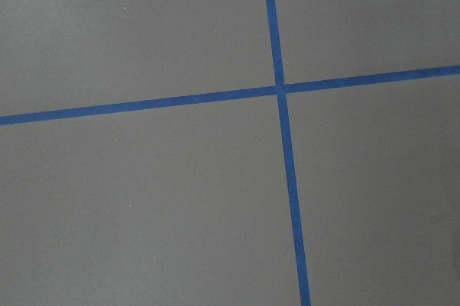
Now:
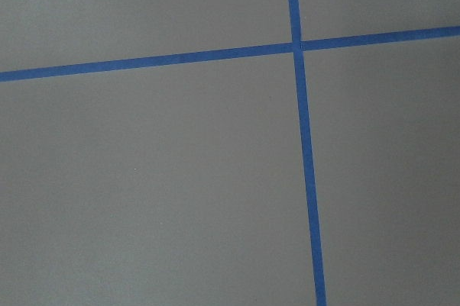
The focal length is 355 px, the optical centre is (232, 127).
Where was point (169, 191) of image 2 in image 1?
[161, 227]
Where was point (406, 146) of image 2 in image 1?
[385, 181]
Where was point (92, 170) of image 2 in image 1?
[89, 208]
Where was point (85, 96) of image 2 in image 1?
[82, 138]
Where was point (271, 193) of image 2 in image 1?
[258, 228]
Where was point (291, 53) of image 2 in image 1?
[275, 96]
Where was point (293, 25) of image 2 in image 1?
[276, 69]
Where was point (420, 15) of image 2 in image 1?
[395, 58]
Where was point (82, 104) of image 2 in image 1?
[79, 146]
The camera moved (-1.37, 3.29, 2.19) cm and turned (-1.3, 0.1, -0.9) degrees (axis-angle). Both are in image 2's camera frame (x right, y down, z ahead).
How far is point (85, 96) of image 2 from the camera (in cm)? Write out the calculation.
In image 1: (82, 138)
Lens distortion: small
Corrected for the turn = (82, 138) rotated by (1.3, -0.1, 0.9) degrees = (81, 128)
Parallax in y = 128 - 96 = 32 px
Pixels from centre = 128 - 127 = 1 px
Depth = (focal length × move down - pixels from centre × move ahead) / parallax = (355 × 3.29 - 1 × 2.19) / 32 = (1167.95 - 2.19) / 32 = 1165.76 / 32 = 36.4 cm
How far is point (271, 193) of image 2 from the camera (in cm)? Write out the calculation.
In image 1: (258, 228)
Lens distortion: small
Corrected for the turn = (258, 228) rotated by (1.3, -0.1, 0.9) degrees = (256, 220)
Parallax in y = 220 - 193 = 27 px
Pixels from centre = 220 - 127 = 93 px
Depth = (focal length × move down - pixels from centre × move ahead) / parallax = (355 × 3.29 - 93 × 2.19) / 27 = (1167.95 - 203.67) / 27 = 964.28 / 27 = 35.7 cm
